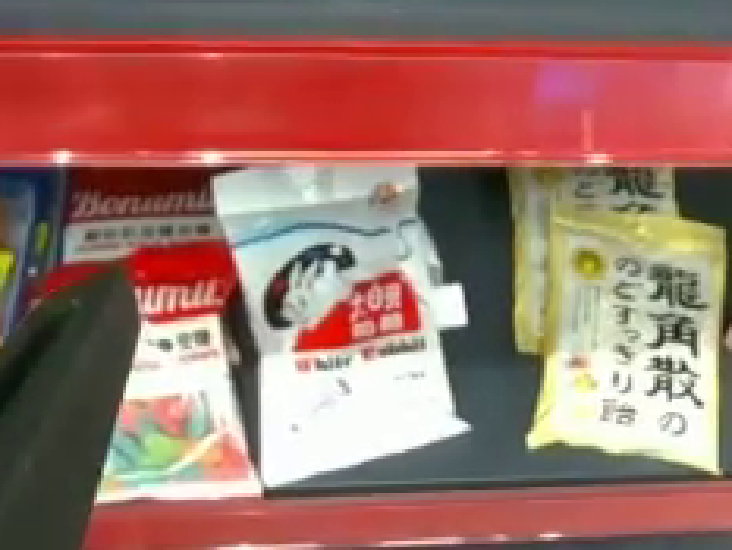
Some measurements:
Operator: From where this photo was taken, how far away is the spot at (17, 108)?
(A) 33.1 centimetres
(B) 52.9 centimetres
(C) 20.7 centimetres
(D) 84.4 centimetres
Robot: A
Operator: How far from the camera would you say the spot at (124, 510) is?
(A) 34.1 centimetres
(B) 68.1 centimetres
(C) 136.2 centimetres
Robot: B
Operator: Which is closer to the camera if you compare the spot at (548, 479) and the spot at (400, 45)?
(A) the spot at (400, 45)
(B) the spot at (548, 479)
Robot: A
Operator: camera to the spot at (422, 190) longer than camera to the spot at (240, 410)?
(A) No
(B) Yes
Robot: B
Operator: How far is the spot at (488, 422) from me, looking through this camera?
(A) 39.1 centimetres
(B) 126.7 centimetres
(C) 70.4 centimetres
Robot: C
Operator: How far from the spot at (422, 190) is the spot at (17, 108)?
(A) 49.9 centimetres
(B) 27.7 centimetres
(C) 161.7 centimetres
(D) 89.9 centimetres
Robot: A
